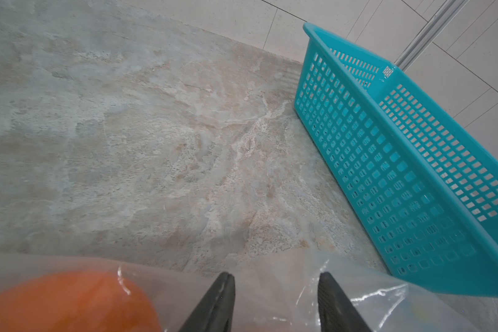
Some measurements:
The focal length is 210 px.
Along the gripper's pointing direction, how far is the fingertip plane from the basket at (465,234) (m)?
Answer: Approximately 0.044m.
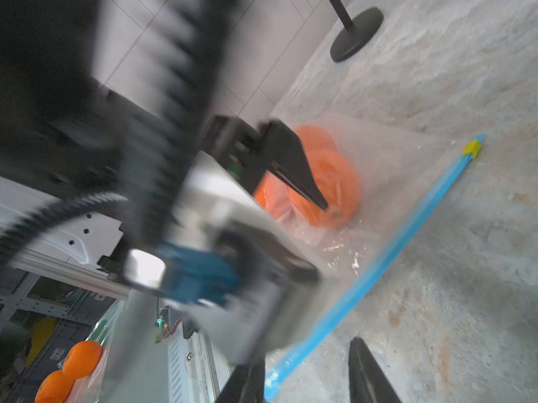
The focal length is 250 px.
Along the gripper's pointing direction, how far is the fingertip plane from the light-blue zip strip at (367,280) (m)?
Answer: Approximately 0.118m.
